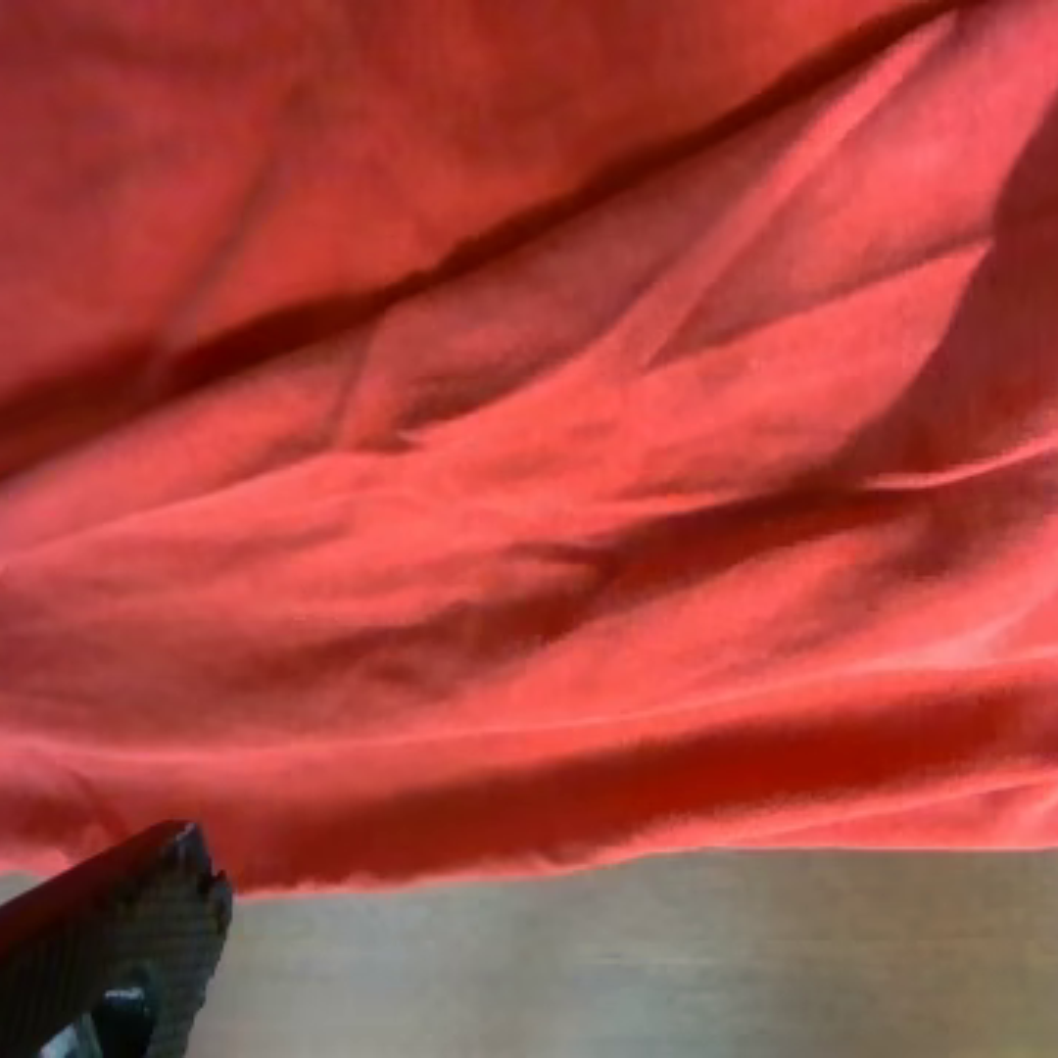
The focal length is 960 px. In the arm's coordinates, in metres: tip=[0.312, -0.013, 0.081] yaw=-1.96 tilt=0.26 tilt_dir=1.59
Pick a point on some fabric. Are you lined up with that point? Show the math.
Fabric: at (506, 439)
Going straight down, the gripper lands at: (779, 484)
Gap right in the picture ≈ -0.049 m
Gap up in the picture ≈ 0.005 m
Picture right, in the arm's axes = (cos(yaw), sin(yaw)) = (cos(-1.96), sin(-1.96)) = (-0.379, -0.925)
Picture up, in the arm's axes = (-sin(yaw), cos(yaw)) = (0.925, -0.379)
Move = gap right · picture right + gap up · picture up = -0.049 · (-0.379, -0.925) + 0.005 · (0.925, -0.379) = (0.023, 0.043) m
New position = tip + move = (0.312, -0.013) + (0.023, 0.043) = (0.335, 0.030) m
Length of the move = √(0.023² + 0.043²) = 0.049 m
Lined up (within 0.02 m)? 0.049 ≥ 0.02, so no
